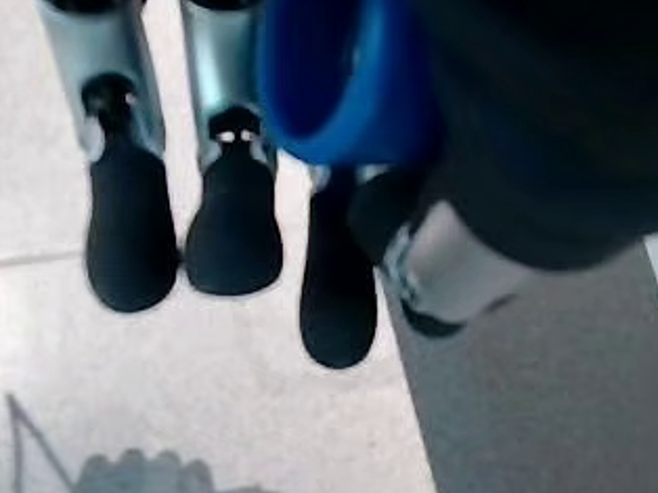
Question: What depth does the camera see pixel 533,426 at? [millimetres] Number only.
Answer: 571

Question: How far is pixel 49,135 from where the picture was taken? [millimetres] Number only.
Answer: 467

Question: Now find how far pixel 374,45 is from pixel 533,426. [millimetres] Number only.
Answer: 552

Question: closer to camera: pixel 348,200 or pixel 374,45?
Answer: pixel 374,45

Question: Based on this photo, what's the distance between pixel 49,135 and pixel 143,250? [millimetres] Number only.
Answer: 397

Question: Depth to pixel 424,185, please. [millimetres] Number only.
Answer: 95

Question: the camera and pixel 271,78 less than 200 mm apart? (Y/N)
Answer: Y.

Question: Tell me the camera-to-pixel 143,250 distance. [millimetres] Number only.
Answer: 113

